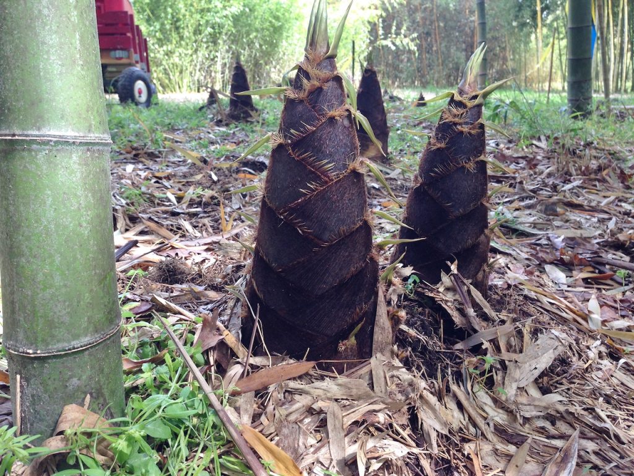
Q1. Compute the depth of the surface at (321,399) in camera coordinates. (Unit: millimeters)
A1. Somewhere near 1001 millimeters.

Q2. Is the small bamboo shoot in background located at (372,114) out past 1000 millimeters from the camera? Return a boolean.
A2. true

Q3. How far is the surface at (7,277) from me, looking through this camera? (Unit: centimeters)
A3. Approximately 90.7 centimeters.

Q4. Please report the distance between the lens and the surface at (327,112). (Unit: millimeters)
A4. 988 millimeters.

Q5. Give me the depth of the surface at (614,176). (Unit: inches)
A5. Maybe 70.2 inches.

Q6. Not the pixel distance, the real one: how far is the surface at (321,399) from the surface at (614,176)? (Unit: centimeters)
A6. Straight line: 115.3 centimeters.

